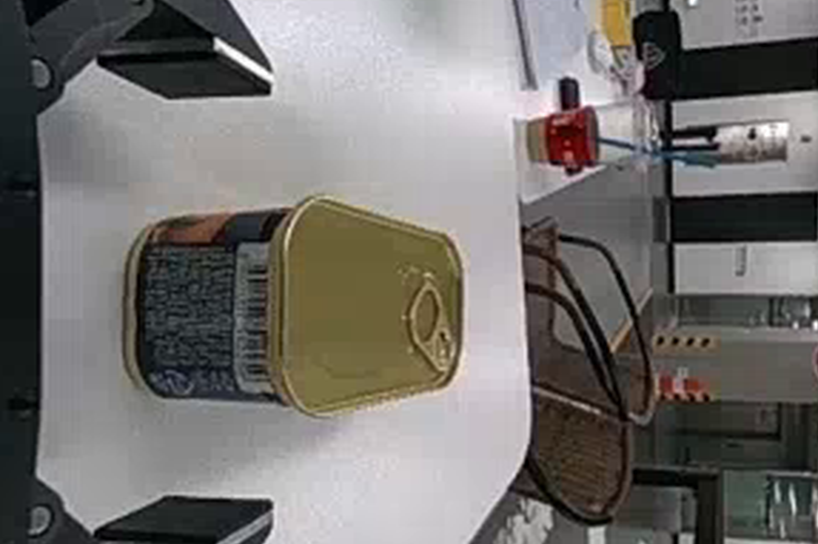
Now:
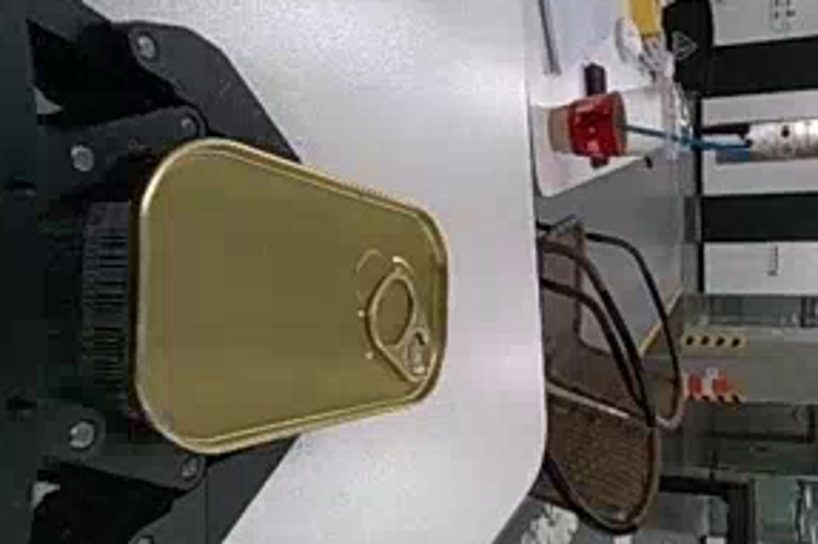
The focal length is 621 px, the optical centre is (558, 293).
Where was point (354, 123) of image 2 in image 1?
[378, 158]
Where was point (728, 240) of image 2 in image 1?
[696, 241]
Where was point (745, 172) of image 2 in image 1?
[713, 174]
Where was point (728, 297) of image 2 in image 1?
[697, 297]
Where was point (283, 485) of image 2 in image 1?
[329, 457]
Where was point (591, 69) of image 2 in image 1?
[565, 83]
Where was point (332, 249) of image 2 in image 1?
[386, 269]
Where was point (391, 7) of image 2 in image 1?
[405, 57]
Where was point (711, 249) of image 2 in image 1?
[680, 250]
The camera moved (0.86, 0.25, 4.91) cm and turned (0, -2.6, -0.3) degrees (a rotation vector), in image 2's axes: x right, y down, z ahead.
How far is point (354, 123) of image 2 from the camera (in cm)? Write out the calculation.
Same point in image 1: (378, 158)
Lens distortion: small
Corrected for the turn = (378, 158) rotated by (0, 2.6, 0.3) degrees = (409, 159)
Shift in x = 409 - 354 = 55 px
Pixels from centre = 409 - 558 = -149 px
Depth = (focal length · move right - pixels from centre · move ahead) / shift = (621 · 0.86 - (-149) · 4.91) / 55 = (534.06 - (-731.59)) / 55 = 1265.65 / 55 = 23.0 cm
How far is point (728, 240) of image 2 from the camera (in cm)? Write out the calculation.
Same point in image 1: (696, 241)
Lens distortion: small
Corrected for the turn = (696, 241) rotated by (0, 2.6, 0.3) degrees = (726, 241)
Shift in x = 726 - 728 = -2 px, too small to triangulate
Depth by eye ≈ 939.7 cm
